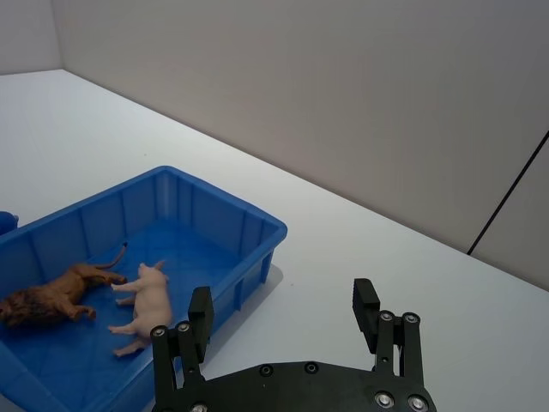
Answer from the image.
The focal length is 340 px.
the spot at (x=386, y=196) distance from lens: 20.6in
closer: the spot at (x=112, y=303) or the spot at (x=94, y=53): the spot at (x=112, y=303)
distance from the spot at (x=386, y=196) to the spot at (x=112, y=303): 15.8in
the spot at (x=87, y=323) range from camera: 11.8in
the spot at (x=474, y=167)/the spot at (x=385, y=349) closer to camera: the spot at (x=385, y=349)
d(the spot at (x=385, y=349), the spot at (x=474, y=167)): 15.4in
